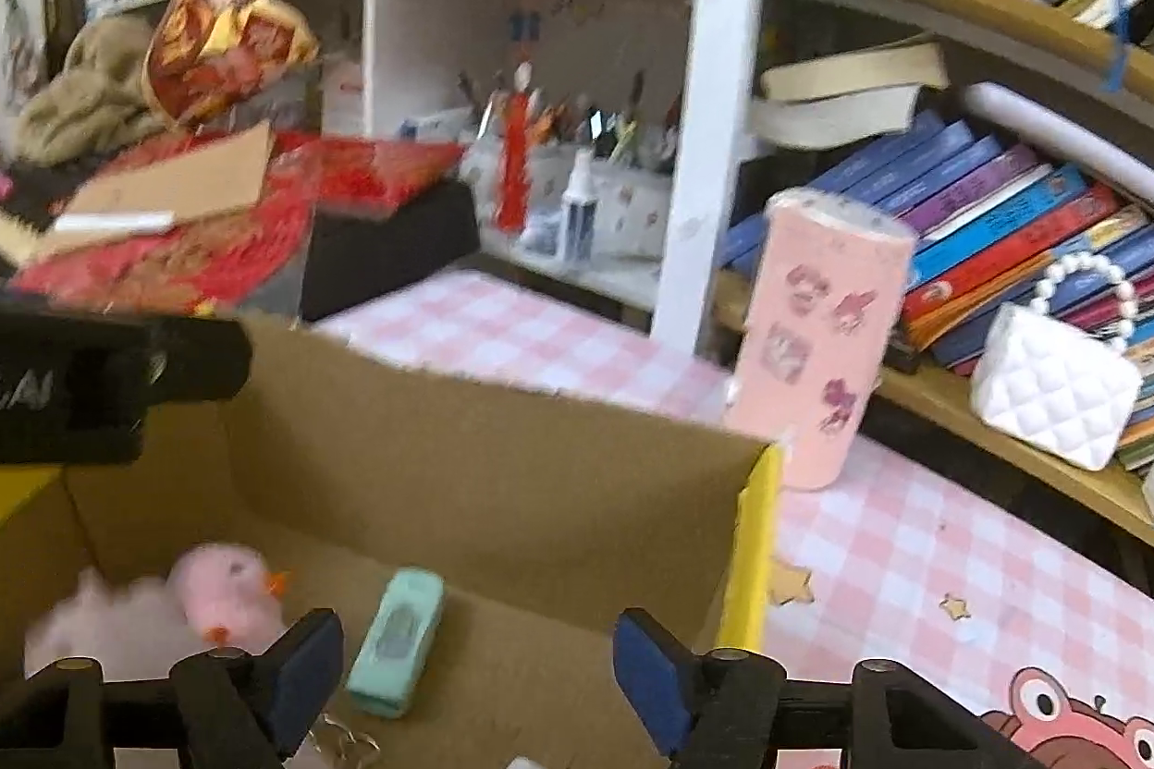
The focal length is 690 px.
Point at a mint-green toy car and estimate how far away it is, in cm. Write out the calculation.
Position in the image: (399, 643)
Endpoints: (368, 630), (428, 654)
Size in pixels = √((428 − 368)² + (654 − 630)²) = 65 px
Physical size ≈ 2.6 cm
Depth = focal length × physical size / size in pixels = 690 × 2.6 / 65 = 27.6 cm
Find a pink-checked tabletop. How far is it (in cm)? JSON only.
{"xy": [915, 546], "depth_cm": 34.5}
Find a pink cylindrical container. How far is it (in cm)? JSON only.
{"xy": [823, 343], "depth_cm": 32.8}
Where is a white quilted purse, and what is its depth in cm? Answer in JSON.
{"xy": [1054, 389], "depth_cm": 33.8}
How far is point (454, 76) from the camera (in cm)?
73.7
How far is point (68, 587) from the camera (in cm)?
23.4
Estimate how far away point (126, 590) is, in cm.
26.8
